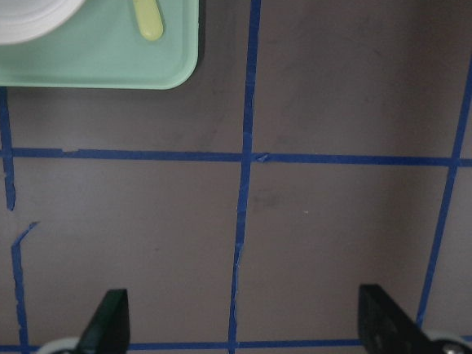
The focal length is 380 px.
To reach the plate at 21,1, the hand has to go left.
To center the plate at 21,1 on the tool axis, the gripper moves 18.9 cm to the left and 18.2 cm up.
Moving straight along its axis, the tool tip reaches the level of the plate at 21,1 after 20.3 cm.
